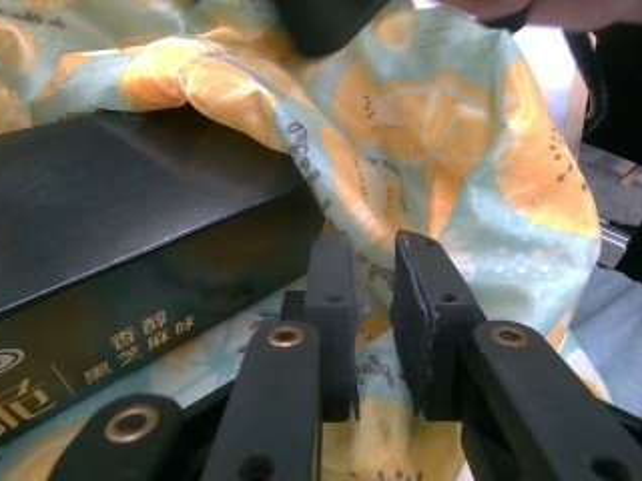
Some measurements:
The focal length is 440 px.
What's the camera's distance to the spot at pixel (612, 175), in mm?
Around 1476 millimeters.
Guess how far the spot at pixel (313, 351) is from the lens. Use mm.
Around 66 millimeters.
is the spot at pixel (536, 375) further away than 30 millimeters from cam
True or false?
True.
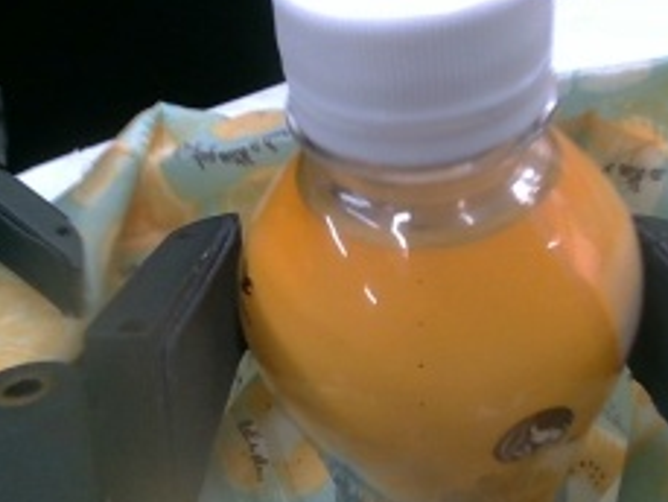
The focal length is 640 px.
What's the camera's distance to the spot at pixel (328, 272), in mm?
Around 67 millimeters.
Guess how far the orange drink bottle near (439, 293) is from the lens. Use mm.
Around 63 millimeters.
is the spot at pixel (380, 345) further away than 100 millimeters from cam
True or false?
False.
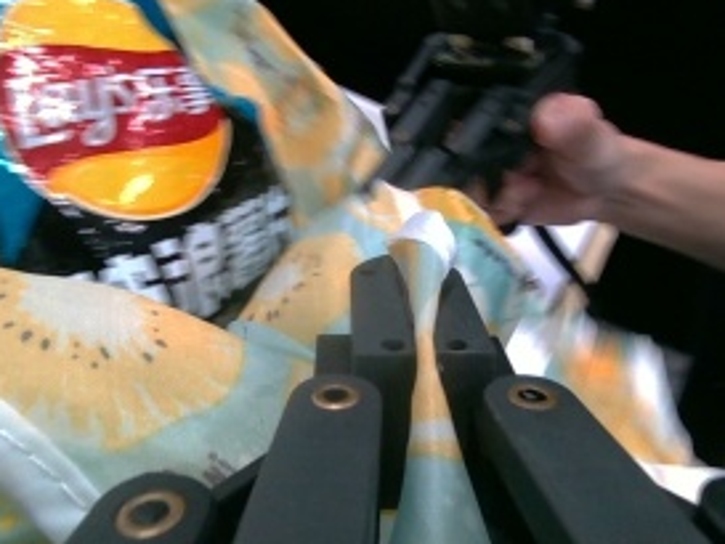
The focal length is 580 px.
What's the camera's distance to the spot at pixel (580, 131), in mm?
Around 252 millimeters.
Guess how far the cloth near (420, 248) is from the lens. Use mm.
Around 106 millimeters.
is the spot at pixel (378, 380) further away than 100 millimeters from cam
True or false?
False.
